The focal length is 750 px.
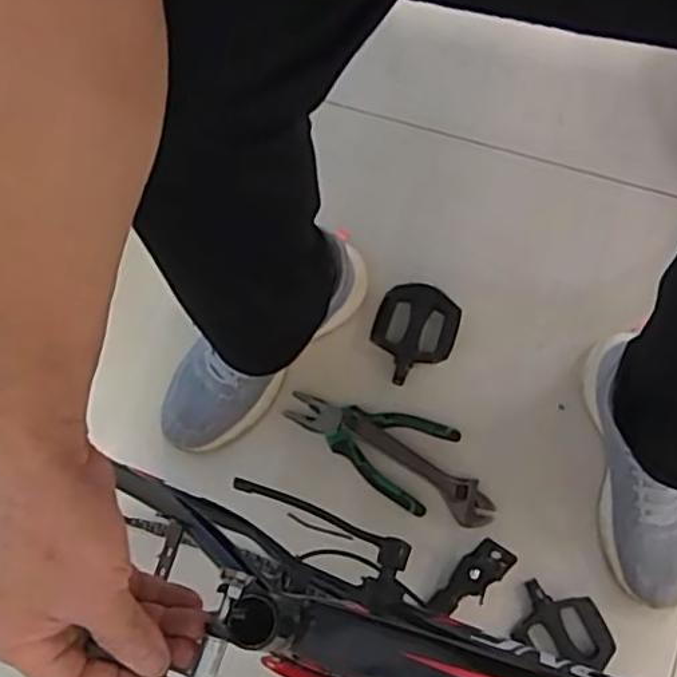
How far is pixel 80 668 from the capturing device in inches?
13.79

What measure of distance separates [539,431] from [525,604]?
0.619ft

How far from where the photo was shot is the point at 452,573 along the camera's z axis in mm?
759

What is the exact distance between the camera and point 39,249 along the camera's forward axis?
1.059ft

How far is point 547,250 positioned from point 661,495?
0.308 meters

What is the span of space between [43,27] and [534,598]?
66.7 cm

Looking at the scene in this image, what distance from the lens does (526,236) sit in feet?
2.869

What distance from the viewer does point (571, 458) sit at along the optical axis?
803 mm

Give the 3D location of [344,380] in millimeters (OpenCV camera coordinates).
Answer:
(10, 53, 837)

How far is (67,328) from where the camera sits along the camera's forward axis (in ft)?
1.105

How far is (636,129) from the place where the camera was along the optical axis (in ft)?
3.013

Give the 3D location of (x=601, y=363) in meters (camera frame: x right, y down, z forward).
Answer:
(0.292, 0.032, 0.812)

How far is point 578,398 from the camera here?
81.7 centimetres

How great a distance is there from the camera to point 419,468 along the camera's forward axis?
0.795 m

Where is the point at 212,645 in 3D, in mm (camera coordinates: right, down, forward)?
(-66, 163, 377)

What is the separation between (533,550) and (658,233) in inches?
15.24

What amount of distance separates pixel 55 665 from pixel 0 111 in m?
0.244

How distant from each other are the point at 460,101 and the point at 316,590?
2.052ft
